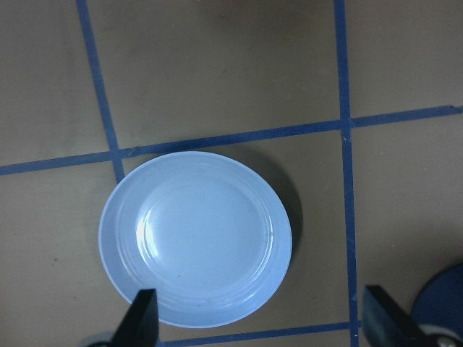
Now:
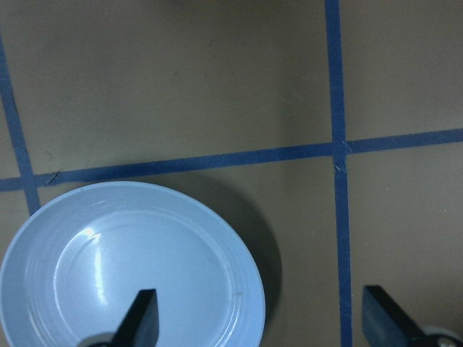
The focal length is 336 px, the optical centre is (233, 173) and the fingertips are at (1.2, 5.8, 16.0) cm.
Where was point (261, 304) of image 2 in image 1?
[288, 240]
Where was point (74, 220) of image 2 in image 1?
[150, 182]
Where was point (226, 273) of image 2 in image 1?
[261, 219]
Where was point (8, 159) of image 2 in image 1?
[100, 138]
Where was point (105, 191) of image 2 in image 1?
[173, 160]
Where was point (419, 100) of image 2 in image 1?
[405, 86]
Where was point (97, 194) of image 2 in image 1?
[168, 162]
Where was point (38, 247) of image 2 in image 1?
[125, 202]
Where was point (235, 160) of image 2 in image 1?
[268, 135]
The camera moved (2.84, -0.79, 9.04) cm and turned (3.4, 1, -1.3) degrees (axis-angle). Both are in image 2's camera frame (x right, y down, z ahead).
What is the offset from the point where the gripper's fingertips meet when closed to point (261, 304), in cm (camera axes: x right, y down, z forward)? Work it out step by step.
Match in image 1: (288, 240)
Lens distortion: small
Without the rotation = (288, 240) rotated by (-3.4, -1, 1.3) degrees = (281, 262)
Parallax in y = 262 − 304 = -42 px
Pixels from centre = 262 − 173 = 89 px
Depth = (focal length × move down − pixels from centre × move ahead) / parallax = (336 × (-0.79) − 89 × 9.04) / (-42) = (-265.44 − 804.56) / (-42) = -1070 / (-42) = 25.5 cm
Right of the camera = (x − centre x) × depth / focal length = (261 − 233) × 25.5 / 336 = 2.1 cm
Down from the camera = (y − centre y) × depth / focal length = (304 − 173) × 25.5 / 336 = 9.9 cm
Offset = (right, down, depth) − fingertips = (2.1, 9.9, 25.5) − (1.2, 5.8, 16.0) = (0.9, 4.1, 9.5) cm
Between the fingers? no
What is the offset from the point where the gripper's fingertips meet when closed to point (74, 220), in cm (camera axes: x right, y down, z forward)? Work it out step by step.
Match in image 1: (150, 182)
Lens distortion: small
Without the rotation = (150, 182) rotated by (-3.4, -1, 1.3) degrees = (143, 200)
Parallax in x = 143 − 74 = 69 px
Pixels from centre = 143 − 233 = -90 px
Depth = (focal length × move right − pixels from centre × move ahead) / parallax = (336 × 2.84 − (-90) × 9.04) / 69 = (954.24 − (-813.6)) / 69 = 1767.84 / 69 = 25.6 cm
Right of the camera = (x − centre x) × depth / focal length = (74 − 233) × 25.6 / 336 = -12.1 cm
Down from the camera = (y − centre y) × depth / focal length = (220 − 173) × 25.6 / 336 = 3.6 cm
Offset = (right, down, depth) − fingertips = (-12.1, 3.6, 25.6) − (1.2, 5.8, 16.0) = (-13.3, -2.2, 9.6) cm
Between the fingers? no
